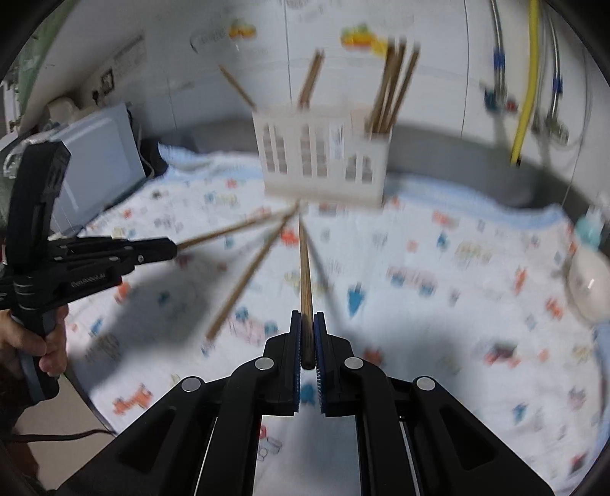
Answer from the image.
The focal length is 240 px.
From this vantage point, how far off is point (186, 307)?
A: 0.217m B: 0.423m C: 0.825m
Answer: A: 0.217m
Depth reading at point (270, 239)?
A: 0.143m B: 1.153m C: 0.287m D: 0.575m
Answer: C: 0.287m
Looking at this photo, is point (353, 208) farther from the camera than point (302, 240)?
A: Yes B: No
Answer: A: Yes
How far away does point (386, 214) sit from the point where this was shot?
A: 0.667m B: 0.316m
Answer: B: 0.316m
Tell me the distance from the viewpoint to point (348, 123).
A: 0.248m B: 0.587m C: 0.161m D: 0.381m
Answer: A: 0.248m
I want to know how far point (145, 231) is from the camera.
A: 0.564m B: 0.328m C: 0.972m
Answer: B: 0.328m
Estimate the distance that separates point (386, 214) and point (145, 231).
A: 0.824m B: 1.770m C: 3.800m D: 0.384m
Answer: D: 0.384m
